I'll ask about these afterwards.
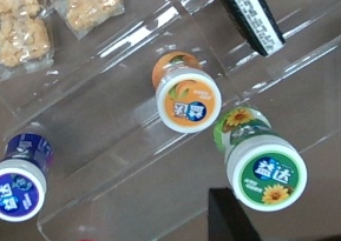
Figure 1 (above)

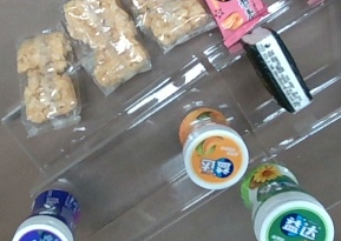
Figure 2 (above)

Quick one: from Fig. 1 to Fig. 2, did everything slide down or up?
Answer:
Down
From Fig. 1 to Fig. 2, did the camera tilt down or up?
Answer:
Up
